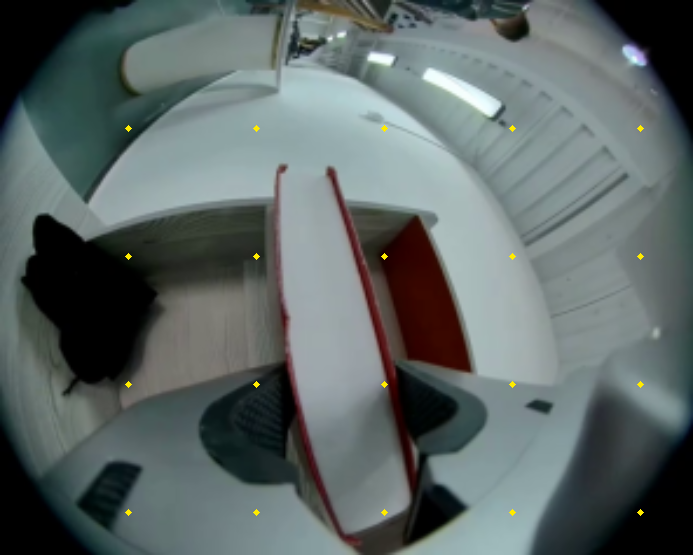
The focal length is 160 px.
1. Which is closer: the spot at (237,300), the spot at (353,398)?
spot at (353,398)
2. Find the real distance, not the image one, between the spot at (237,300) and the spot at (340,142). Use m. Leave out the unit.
0.686
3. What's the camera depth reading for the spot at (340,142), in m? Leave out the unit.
0.554
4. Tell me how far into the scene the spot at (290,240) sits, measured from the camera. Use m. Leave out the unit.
0.100
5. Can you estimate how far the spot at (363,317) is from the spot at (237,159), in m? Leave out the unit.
0.555
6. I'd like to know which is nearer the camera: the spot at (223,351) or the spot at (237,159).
spot at (223,351)
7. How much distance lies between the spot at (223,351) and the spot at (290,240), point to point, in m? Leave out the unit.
0.228
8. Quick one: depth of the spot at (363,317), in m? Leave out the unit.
0.093
